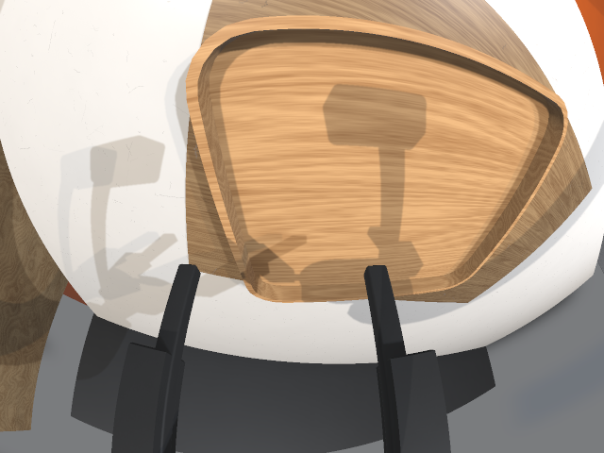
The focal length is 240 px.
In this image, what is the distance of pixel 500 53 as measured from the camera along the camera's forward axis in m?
0.071

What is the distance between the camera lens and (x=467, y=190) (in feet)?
0.467

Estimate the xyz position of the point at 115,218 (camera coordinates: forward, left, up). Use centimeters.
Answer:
(16.0, 16.3, 0.7)

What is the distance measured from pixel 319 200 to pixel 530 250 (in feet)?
1.061

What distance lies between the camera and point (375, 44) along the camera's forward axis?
80mm

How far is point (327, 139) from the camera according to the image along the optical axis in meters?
0.118

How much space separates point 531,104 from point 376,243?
0.539 feet

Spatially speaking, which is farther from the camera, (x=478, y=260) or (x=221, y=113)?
(x=478, y=260)

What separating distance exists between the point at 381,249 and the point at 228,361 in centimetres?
50.8

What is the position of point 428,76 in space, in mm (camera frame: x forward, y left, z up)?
(89, -64, 75)

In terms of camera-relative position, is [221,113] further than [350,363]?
No

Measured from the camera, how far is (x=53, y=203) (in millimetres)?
140

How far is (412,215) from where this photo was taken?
16.1 cm

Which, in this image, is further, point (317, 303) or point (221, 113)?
point (317, 303)

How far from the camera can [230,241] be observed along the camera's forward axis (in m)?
0.152

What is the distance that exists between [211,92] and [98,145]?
3.76 inches

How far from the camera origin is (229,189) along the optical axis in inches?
5.48
